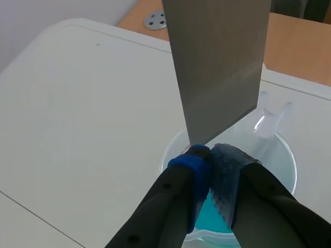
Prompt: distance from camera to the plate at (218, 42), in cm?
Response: 11 cm.

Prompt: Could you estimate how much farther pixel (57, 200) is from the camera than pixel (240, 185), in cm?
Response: 20 cm.

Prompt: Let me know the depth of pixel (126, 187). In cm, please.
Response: 29 cm.

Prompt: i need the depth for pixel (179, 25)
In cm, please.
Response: 9 cm.

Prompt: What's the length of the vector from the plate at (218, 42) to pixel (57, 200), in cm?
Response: 26 cm.

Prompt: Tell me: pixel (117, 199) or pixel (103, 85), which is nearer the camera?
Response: Pixel (117, 199).

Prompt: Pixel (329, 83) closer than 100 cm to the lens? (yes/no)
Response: Yes.

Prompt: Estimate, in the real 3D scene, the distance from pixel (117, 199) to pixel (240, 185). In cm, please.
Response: 21 cm.

